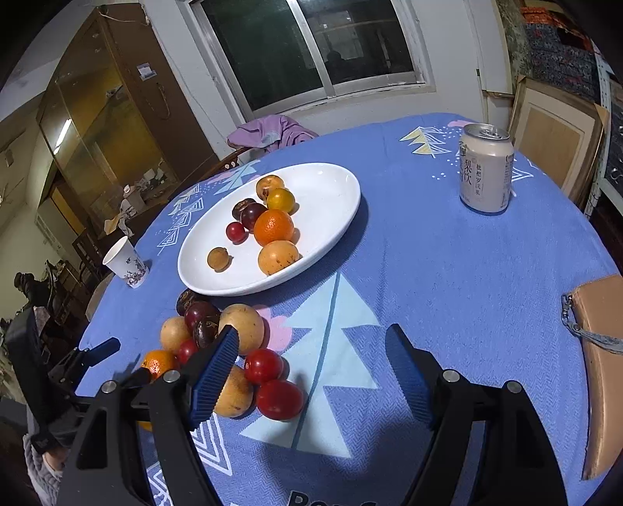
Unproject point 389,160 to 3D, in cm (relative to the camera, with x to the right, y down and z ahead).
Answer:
(12.6, -17.4, 35.4)

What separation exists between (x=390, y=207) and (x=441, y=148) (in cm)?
19.0

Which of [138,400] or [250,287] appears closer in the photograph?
[138,400]

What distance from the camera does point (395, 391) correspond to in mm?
140

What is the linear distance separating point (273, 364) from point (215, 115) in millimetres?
1518

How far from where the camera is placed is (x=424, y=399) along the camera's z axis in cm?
6.7

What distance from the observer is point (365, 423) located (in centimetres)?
13.2

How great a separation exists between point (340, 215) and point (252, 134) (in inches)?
39.07

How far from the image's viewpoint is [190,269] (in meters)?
0.282

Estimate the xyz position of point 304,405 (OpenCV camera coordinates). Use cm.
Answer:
(-0.6, 10.1, 15.3)

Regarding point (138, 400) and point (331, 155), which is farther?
point (331, 155)

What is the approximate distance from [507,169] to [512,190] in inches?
2.86

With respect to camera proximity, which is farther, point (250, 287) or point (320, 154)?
point (320, 154)

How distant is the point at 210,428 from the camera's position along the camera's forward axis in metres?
0.157

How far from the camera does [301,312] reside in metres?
0.213

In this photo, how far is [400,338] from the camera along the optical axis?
97 millimetres

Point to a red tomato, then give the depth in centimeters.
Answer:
[279,399], 13.9 centimeters

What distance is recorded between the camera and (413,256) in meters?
0.214
